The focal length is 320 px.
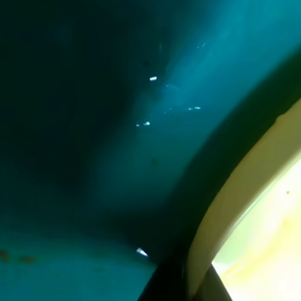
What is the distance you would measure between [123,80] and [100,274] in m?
0.060

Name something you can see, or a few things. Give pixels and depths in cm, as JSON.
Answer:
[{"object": "teal tray floor", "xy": [7, 257], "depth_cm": 8.5}]

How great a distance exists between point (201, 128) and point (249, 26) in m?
0.024

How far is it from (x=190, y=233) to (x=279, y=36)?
5.7 cm

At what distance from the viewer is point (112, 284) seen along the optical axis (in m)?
0.099

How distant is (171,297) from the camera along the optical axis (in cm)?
6.8

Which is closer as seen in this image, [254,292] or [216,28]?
[216,28]

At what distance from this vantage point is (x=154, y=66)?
0.063 meters

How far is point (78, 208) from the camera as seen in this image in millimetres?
79

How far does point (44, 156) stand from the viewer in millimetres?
70

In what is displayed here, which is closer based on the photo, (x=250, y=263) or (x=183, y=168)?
(x=183, y=168)

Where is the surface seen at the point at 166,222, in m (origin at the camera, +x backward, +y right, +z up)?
(-0.087, 0.004, -0.020)

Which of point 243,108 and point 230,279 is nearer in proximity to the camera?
point 243,108

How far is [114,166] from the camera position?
74 millimetres

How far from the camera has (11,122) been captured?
0.213ft

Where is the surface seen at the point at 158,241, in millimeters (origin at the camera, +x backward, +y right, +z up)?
(-90, 2, -26)

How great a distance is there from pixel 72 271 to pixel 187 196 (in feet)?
0.131

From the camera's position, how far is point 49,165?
71 millimetres
